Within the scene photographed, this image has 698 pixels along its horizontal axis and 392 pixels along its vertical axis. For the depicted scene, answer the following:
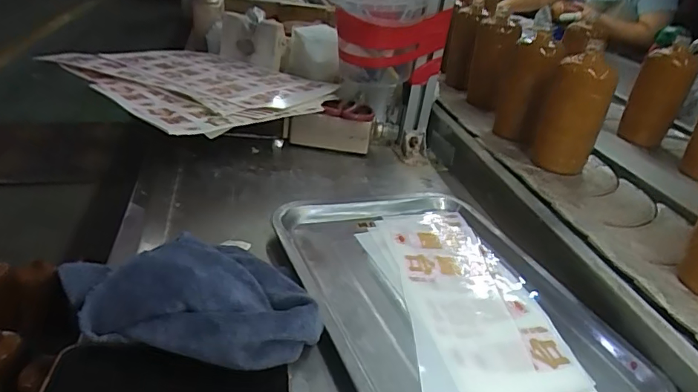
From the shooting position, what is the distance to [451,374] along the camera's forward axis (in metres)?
0.389

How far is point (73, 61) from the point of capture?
67.6 cm

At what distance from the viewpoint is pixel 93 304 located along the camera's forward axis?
1.107ft

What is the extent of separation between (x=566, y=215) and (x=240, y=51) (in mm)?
627

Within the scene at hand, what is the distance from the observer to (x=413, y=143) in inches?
31.77

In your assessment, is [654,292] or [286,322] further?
[654,292]

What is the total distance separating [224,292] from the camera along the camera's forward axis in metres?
0.350

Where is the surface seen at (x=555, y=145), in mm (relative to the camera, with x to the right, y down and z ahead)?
(320, -79, 741)

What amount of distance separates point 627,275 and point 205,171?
51.2 cm

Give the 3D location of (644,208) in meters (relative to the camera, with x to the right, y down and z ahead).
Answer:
(0.416, 0.018, 0.672)

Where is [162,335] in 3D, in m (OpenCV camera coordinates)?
(-0.131, 0.097, 0.334)

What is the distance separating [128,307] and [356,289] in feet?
0.669

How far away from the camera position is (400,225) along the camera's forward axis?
0.583m

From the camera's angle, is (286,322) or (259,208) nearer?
(286,322)

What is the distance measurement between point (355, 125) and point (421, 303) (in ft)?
1.127

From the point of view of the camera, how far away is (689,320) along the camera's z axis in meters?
0.453

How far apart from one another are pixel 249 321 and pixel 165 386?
89 mm

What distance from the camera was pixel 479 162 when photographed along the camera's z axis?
2.409 feet

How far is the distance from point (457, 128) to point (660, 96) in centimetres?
38.5

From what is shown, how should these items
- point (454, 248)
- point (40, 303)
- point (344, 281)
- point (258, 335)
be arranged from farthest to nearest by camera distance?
point (40, 303)
point (454, 248)
point (344, 281)
point (258, 335)

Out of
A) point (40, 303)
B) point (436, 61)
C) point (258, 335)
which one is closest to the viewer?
point (258, 335)

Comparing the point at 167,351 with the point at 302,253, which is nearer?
the point at 167,351

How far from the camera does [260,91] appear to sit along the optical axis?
27.76 inches
